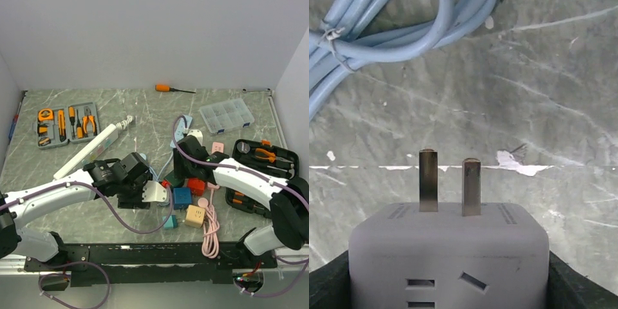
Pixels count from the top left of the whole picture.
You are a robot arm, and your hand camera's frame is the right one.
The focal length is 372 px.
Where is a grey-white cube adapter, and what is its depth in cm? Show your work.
Position in the image: (448, 295)
Edges: (350, 278), (547, 278)
Span in the image = 547 - 350 = 197 px
Physical span ≈ 5.5 cm
Distance from the camera = focal length × physical span / span in the image = 372 × 5.5 / 197 = 10.4 cm
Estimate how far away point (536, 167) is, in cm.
23.1
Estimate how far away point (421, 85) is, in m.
0.226
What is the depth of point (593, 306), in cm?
8.3
